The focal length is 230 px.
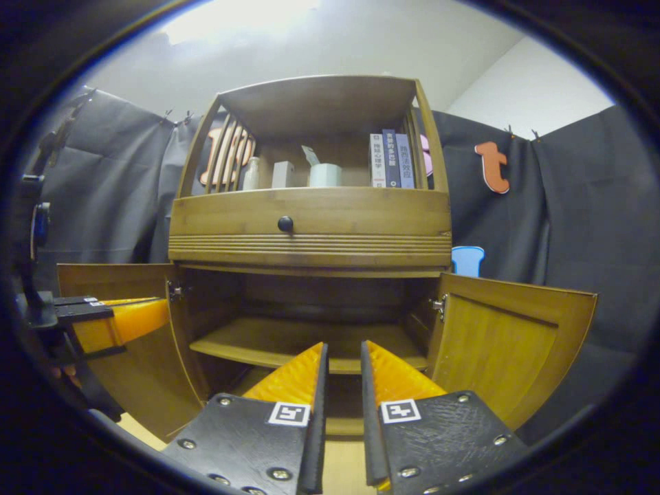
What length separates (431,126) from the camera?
0.383 m

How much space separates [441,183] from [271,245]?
318 millimetres

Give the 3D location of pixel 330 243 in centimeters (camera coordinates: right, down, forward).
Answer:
(0.0, -0.7, 31.3)

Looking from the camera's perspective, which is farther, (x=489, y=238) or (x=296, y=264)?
(x=489, y=238)

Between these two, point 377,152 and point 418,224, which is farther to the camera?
point 377,152

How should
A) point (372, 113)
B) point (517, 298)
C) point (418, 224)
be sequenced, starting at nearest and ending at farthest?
point (517, 298) → point (418, 224) → point (372, 113)

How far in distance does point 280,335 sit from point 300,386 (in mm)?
469

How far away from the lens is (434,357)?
328 mm

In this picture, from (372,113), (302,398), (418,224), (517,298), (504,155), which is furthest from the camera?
(504,155)

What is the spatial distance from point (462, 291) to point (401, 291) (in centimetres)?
34.5

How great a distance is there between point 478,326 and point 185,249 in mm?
473

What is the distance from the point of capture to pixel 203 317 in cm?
44.3

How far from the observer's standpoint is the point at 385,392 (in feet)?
0.262

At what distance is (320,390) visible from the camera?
85 millimetres

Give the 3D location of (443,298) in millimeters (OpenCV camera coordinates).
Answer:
(194, 98, 333)

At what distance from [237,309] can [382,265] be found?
52.4cm

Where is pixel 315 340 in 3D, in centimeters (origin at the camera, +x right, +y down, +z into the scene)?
(-3.8, 25.3, 48.6)

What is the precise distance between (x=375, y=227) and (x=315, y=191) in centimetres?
11.0

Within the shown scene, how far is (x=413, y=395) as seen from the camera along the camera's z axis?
2.87 inches

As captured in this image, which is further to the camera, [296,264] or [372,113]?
[372,113]

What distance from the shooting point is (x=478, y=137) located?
0.709m

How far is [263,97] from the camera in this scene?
45.9 centimetres

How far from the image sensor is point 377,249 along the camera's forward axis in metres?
0.307
